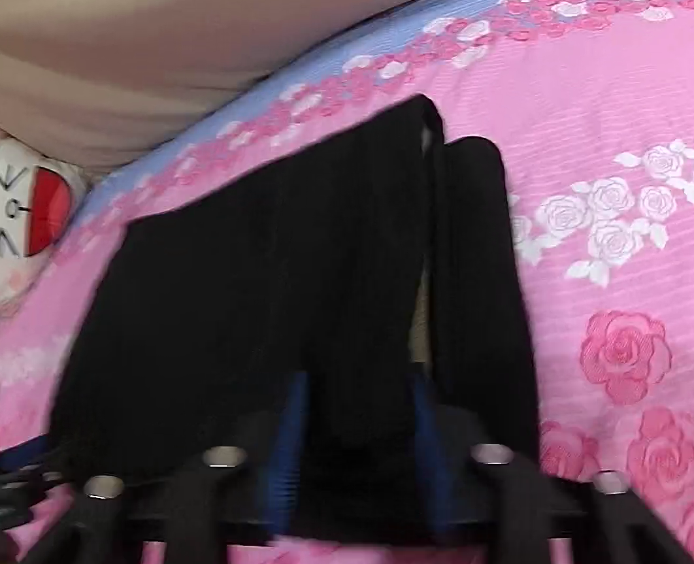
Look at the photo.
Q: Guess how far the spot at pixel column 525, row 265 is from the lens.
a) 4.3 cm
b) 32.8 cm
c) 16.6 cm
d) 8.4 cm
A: c)
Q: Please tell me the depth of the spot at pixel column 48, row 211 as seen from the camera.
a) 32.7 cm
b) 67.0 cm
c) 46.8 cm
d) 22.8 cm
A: b)
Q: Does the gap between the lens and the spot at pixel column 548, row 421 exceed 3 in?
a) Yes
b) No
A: a)
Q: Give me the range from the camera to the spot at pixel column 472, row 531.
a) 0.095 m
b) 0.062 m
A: b)
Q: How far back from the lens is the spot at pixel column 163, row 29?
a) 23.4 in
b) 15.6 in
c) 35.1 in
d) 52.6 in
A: b)
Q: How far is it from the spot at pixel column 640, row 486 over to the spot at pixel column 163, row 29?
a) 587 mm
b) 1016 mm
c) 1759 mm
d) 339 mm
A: a)
